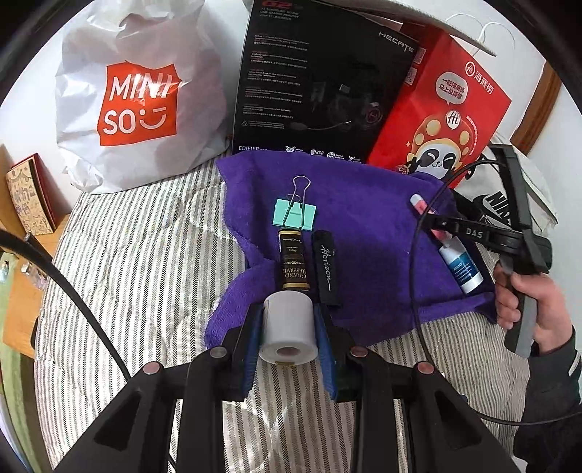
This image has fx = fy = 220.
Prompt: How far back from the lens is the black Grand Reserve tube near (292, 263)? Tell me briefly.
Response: The camera is 19.8 cm from the black Grand Reserve tube near (292, 263).

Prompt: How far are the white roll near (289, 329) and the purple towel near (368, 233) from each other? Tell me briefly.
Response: I'd say 18.9 cm.

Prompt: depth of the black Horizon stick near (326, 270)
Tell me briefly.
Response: Roughly 20.0 cm from the viewpoint.

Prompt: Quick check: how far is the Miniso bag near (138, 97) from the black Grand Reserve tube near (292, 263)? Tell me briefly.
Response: Roughly 21.1 cm in a straight line.

